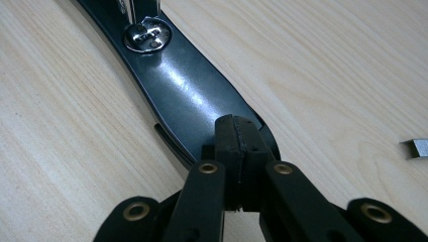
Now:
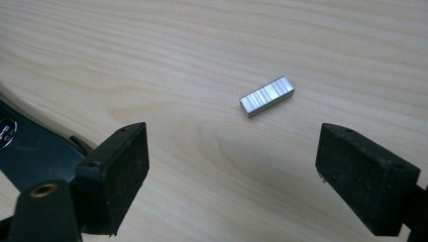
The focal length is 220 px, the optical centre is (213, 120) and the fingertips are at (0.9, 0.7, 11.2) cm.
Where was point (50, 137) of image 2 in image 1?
[211, 69]
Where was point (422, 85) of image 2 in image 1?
out of view
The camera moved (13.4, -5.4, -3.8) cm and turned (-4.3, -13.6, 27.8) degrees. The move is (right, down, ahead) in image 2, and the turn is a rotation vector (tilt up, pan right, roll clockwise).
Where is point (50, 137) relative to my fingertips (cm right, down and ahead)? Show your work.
Match in image 1: (211, 69)
Lens distortion: small
Without the rotation = (211, 69) rotated by (4.3, 13.6, -27.8) degrees = (234, 45)
Disparity in x = 234 - 50 = 184 px
Pixels from centre = 234 - 213 = 21 px
Depth = (focal length * move right - pixels from centre * move ahead) / disparity = (220 * 13.4 - 21 * (-3.8)) / 184 = (2948 - (-79.8)) / 184 = 3027.8 / 184 = 16.5 cm
Right of the camera = (x - centre x) * depth / focal length = (50 - 213) * 16.5 / 220 = -12.2 cm
Down from the camera = (y - centre y) * depth / focal length = (137 - 120) * 16.5 / 220 = 1.3 cm
Offset = (right, down, depth) - fingertips = (-12.2, 1.3, 16.5) - (0.9, 0.7, 11.2) = (-13.1, 0.6, 5.3) cm
Would the fingertips close on that exact spot? no
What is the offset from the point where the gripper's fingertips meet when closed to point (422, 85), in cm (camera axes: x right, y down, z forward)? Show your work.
Match in image 1: out of view, so can't triangulate
Depth ≈ 13.7 cm
Right of the camera = (x - centre x) * depth / focal length = (422 - 213) * 13.7 / 220 = 13.0 cm
Down from the camera = (y - centre y) * depth / focal length = (85 - 120) * 13.7 / 220 = -2.2 cm
Offset = (right, down, depth) - fingertips = (13.0, -2.2, 13.7) - (0.9, 0.7, 11.2) = (12.1, -2.9, 2.5) cm
Would the fingertips close on that exact spot? no
